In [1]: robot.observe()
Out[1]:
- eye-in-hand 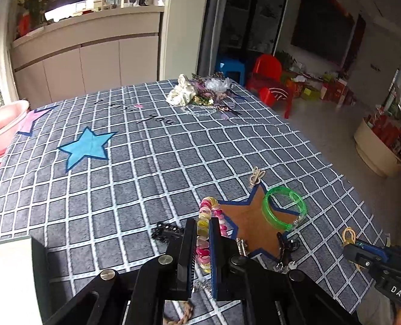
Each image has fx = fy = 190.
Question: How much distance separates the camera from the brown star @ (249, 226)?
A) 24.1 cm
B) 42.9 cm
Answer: A

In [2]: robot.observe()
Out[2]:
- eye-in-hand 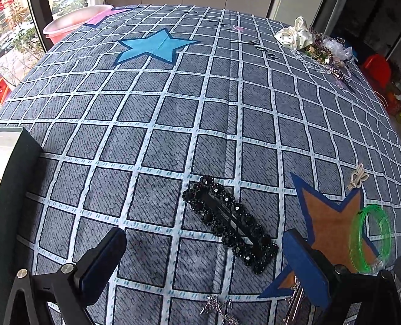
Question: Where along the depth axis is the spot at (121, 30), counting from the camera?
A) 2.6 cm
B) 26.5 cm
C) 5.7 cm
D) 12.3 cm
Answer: B

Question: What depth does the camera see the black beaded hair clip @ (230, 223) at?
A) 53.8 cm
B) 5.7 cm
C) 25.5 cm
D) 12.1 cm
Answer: D

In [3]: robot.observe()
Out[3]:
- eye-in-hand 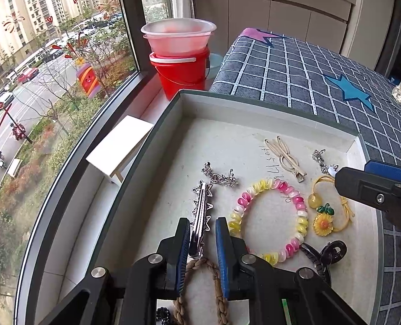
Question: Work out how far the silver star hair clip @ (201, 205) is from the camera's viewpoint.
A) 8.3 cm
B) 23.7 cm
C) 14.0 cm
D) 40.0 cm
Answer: C

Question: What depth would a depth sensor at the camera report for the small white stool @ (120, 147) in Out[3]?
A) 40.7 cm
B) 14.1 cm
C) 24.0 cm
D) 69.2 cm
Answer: D

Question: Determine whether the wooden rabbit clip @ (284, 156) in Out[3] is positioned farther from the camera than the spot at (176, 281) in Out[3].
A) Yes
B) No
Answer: A

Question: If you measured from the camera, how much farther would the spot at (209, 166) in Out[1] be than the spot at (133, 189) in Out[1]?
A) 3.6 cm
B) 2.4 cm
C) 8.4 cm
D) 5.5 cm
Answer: D

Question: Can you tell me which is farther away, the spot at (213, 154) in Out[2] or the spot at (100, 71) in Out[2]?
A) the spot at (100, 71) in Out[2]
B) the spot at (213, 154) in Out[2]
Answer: A

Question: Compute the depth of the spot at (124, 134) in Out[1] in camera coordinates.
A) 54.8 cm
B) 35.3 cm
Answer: B

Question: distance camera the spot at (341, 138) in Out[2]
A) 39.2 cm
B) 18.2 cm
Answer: B

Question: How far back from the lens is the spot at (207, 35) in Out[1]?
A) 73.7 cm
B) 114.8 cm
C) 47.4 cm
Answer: B

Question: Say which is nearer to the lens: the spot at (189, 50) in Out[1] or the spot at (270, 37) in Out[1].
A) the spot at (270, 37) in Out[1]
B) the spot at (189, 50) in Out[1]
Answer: B

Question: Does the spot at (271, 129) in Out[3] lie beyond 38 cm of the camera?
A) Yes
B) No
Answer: B

